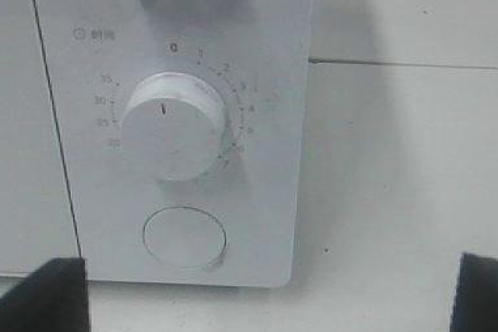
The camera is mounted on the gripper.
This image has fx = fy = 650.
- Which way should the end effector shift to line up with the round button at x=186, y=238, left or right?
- left
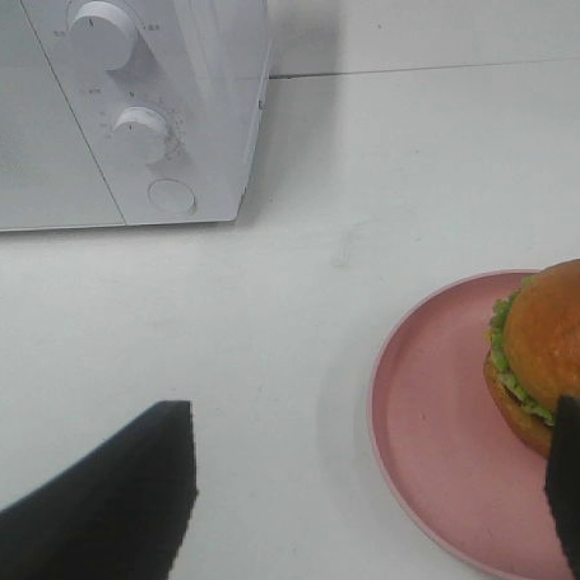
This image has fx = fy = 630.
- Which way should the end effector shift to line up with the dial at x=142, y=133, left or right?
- left
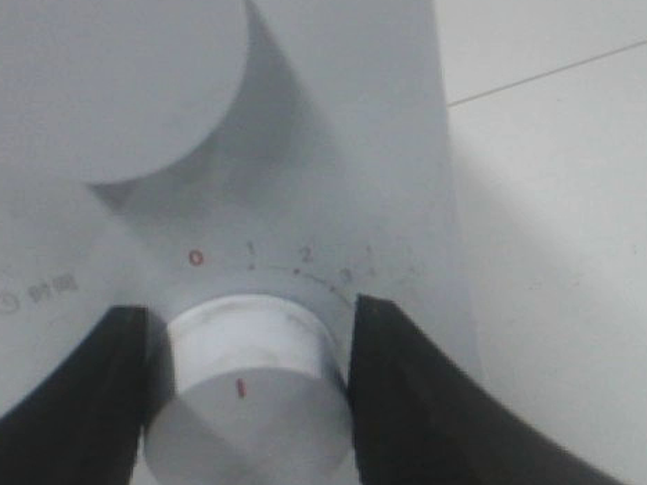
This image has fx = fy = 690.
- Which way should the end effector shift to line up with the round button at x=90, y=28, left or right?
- left
